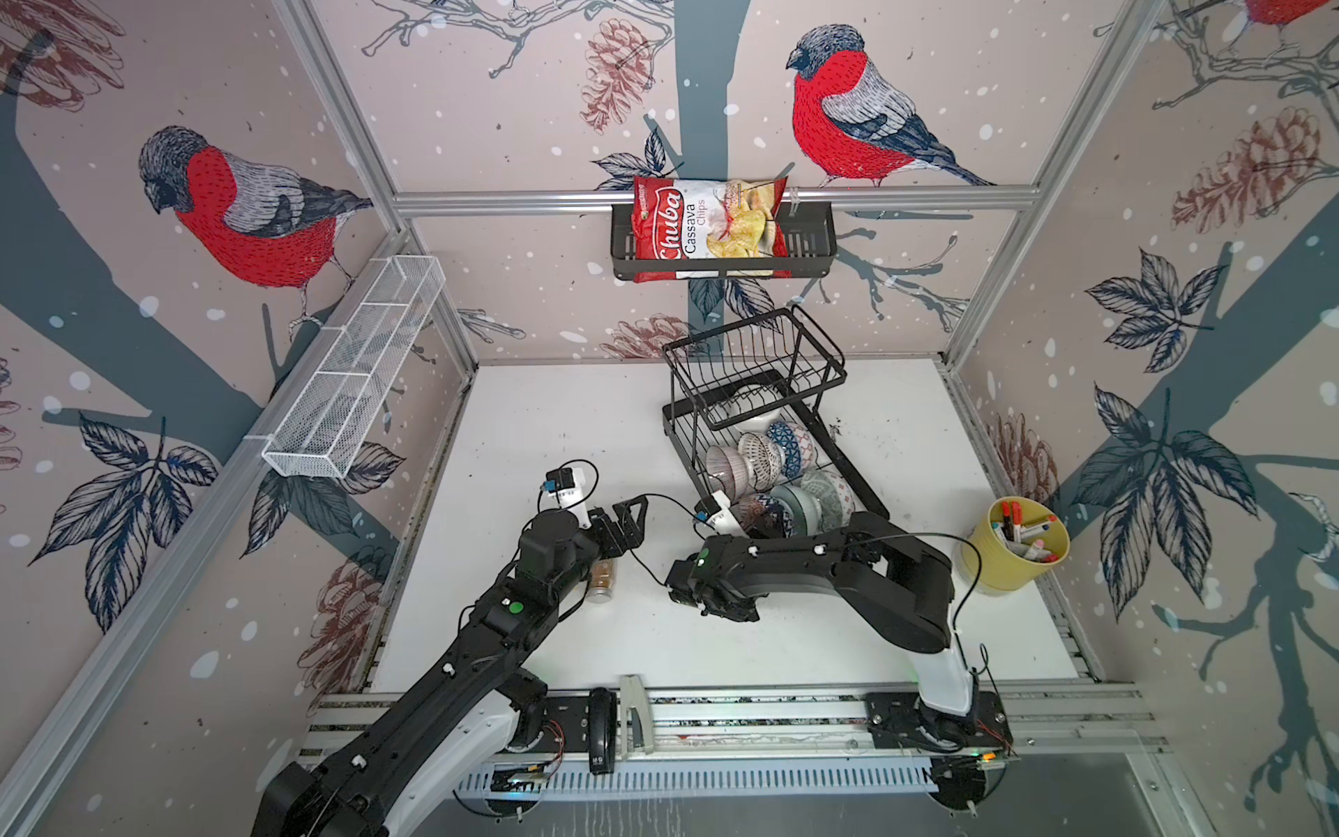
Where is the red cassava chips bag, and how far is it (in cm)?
(674, 218), 88.8 cm
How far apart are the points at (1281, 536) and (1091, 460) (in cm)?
27.2
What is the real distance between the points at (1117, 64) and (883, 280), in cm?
47.8
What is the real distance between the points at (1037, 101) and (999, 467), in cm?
69.3
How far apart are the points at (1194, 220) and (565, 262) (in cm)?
100.8
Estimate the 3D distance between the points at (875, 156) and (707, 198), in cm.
32.0
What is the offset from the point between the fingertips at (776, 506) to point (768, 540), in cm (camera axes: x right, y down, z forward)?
-3.0, 3.0, -9.9
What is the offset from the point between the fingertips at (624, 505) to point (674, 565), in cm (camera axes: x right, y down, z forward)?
8.1, 8.1, -4.8
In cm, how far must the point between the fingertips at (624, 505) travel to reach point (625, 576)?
16.4
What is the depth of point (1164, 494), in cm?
71.7
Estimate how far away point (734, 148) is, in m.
0.909
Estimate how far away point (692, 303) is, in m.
1.163
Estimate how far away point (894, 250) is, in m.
1.058
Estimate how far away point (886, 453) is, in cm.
106.2
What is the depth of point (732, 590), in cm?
63.3
